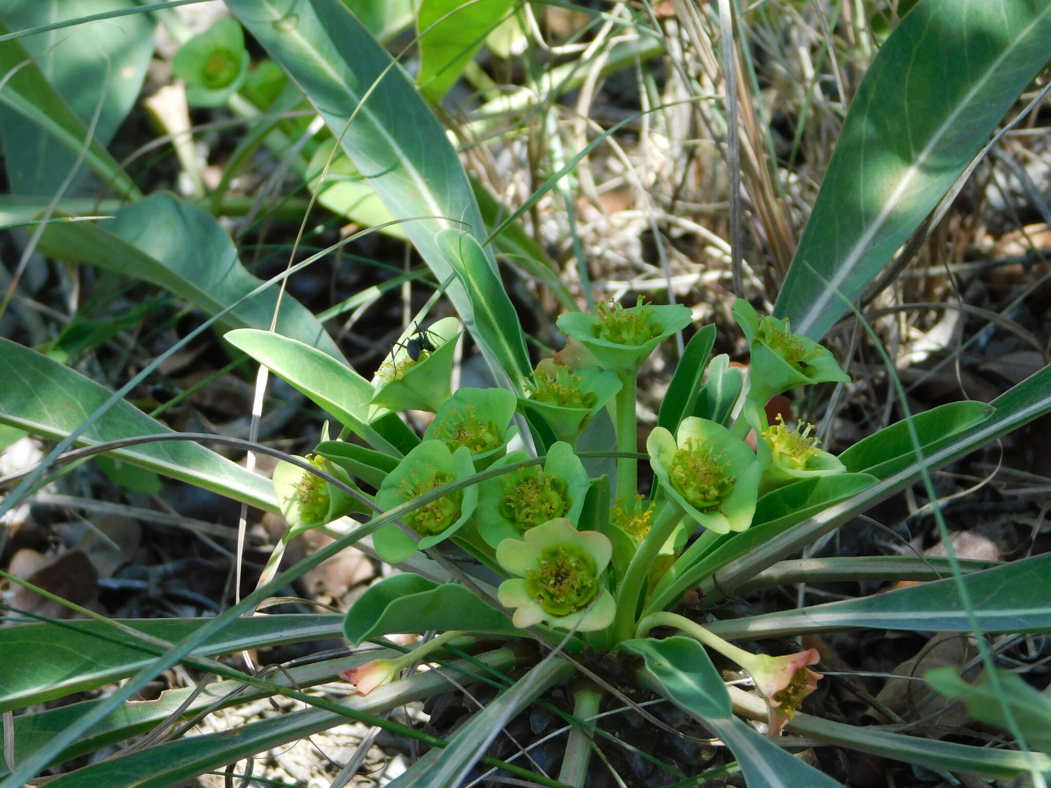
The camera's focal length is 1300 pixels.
The distance from pixel x=551, y=548 to the green leaf at x=184, y=264 is 4.9 inches.
The distance from the flower stalk at x=761, y=667 to the thick green stem at x=642, y=571 is 1.0 inches.
The distance from pixel x=973, y=85 to pixel x=190, y=251 is 6.5 inches.
Of the thick green stem at x=642, y=571 and the green leaf at x=184, y=264, the more distant from the viewpoint is the green leaf.
Seen from the camera, pixel x=973, y=85 lies at a depth of 9.7 inches.
The flower stalk at x=761, y=667 appears at a camera distance of 7.9 inches.
Of pixel x=190, y=251 and pixel x=551, y=548, the shallower in depth is pixel x=551, y=548.
In camera coordinates, pixel x=77, y=565 has a depth of 11.7 inches.
